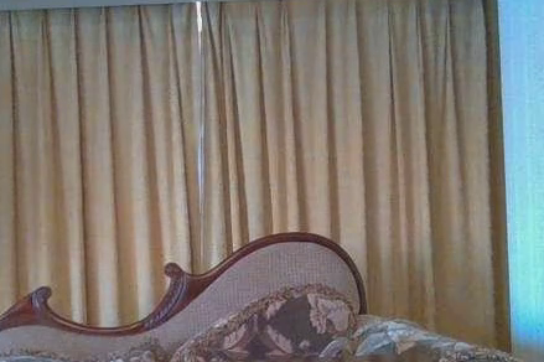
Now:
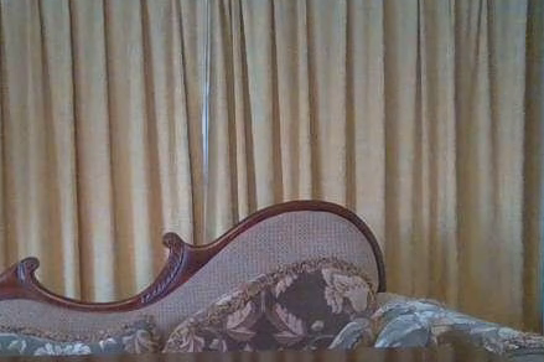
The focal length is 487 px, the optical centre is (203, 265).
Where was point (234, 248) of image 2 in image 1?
[229, 276]
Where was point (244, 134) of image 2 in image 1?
[236, 172]
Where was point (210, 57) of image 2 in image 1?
[204, 103]
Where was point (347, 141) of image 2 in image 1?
[330, 177]
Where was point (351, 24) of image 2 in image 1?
[330, 72]
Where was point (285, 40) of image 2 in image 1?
[272, 87]
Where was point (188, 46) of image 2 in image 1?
[185, 94]
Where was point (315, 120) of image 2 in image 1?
[300, 159]
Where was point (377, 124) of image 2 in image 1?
[356, 161]
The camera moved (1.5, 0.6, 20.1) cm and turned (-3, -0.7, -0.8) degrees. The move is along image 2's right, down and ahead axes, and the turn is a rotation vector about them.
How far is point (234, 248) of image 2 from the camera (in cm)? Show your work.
Match in image 1: (229, 276)
Lens distortion: small
Without the rotation = (229, 276) rotated by (3, 0.7, 0.8) degrees = (235, 251)
Parallax in y = 251 - 248 = 3 px, too small to triangulate
Depth by eye ≈ 185.0 cm
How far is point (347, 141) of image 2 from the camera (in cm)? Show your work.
Match in image 1: (330, 177)
Lens distortion: small
Without the rotation = (330, 177) rotated by (3, 0.7, 0.8) degrees = (339, 152)
Parallax in y = 152 - 141 = 11 px
Pixels from centre = 152 - 265 = -113 px
Depth = (focal length · move down - pixels from centre · move ahead) / parallax = (487 · 0.6 - (-113) · 20.1) / 11 = (292.2 - (-2271.3)) / 11 = 2563.5 / 11 = 233.0 cm
